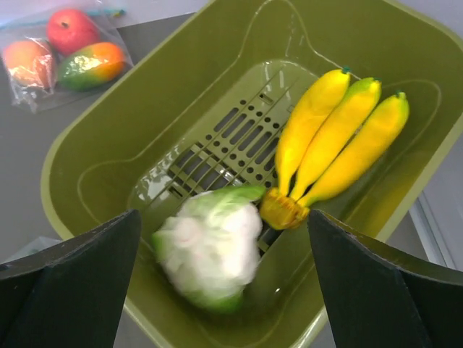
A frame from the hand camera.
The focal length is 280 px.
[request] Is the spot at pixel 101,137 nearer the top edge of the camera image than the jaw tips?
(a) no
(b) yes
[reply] b
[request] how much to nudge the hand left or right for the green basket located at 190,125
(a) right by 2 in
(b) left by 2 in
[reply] b
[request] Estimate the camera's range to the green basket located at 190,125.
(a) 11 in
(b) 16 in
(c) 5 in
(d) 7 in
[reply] b
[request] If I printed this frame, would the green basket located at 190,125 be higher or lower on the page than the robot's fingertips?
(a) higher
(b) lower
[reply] a
